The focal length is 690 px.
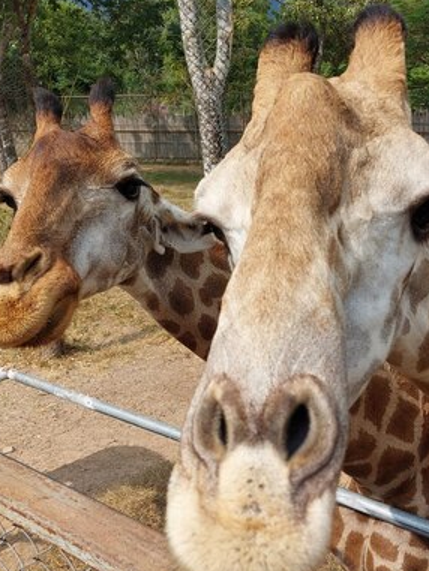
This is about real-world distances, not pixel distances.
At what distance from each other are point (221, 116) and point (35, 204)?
340 centimetres

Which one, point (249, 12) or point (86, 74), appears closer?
point (249, 12)

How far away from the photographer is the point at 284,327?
119cm

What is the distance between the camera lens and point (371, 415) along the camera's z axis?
95.2 inches

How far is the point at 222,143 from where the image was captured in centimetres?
622

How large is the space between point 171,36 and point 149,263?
2504cm

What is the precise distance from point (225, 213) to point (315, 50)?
0.70 m

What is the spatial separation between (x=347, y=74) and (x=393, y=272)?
0.64 m

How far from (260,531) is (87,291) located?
236 centimetres

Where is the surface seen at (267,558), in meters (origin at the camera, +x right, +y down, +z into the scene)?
(0.08, 0.40, 1.00)

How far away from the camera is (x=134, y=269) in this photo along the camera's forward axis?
3.39m

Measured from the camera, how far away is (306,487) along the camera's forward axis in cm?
106

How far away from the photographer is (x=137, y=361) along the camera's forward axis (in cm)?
717

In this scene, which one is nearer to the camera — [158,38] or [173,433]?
[173,433]

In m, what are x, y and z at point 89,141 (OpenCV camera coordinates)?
(-0.62, -0.71, 3.45)

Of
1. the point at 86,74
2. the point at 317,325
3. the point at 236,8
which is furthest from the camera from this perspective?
the point at 86,74

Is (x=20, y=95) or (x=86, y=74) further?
(x=86, y=74)

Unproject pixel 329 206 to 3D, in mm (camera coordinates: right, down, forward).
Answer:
(242, -167, 1431)

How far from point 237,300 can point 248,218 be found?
1.24ft

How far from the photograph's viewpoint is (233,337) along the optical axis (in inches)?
47.7

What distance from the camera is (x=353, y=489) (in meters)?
2.67

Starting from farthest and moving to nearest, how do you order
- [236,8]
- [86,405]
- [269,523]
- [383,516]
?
[236,8], [86,405], [383,516], [269,523]

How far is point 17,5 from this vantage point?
41.1 ft
